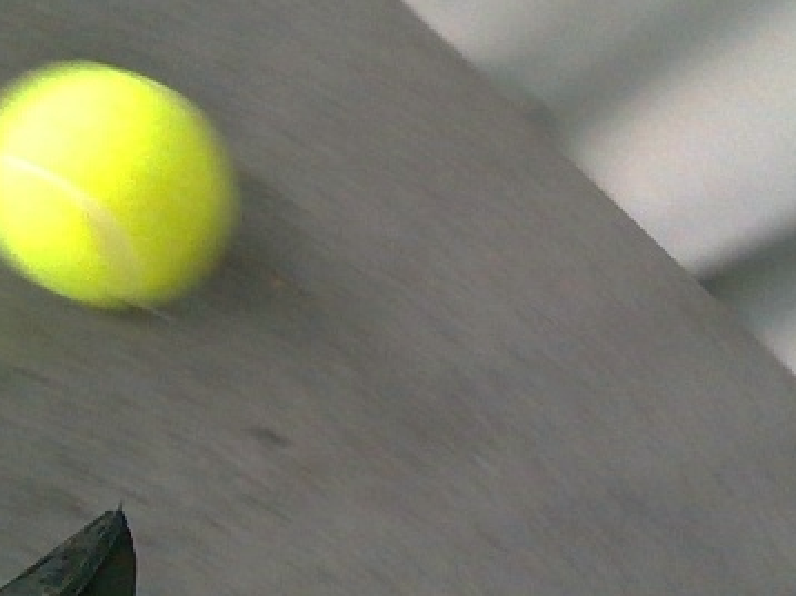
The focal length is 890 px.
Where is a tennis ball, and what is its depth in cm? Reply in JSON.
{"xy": [98, 172], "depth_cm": 24.2}
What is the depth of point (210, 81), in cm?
35.8
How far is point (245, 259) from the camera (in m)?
0.336
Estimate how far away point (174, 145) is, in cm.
26.7
